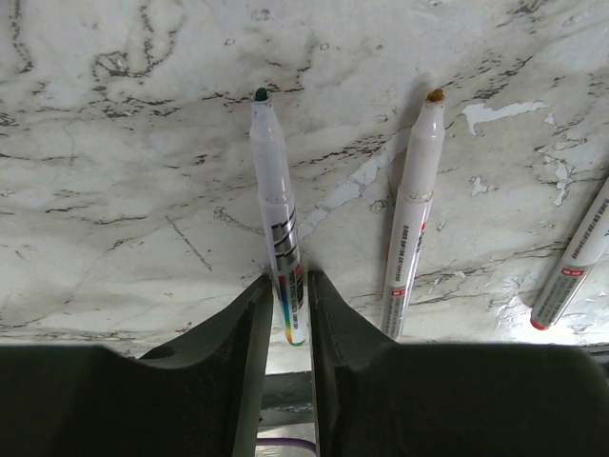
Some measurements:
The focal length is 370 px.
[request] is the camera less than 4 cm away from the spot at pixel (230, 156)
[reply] No
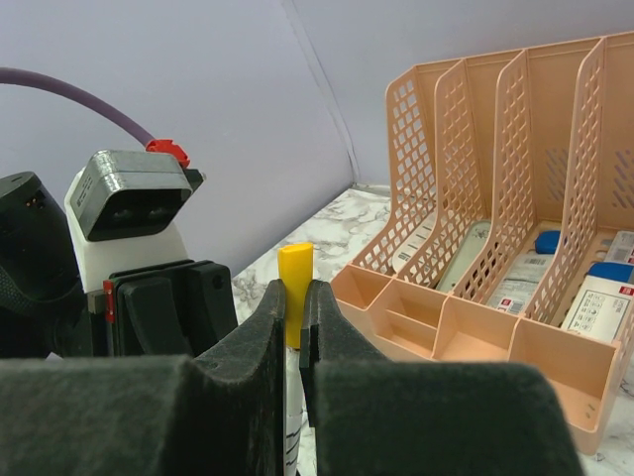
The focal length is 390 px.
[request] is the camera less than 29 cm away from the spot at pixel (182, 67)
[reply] No
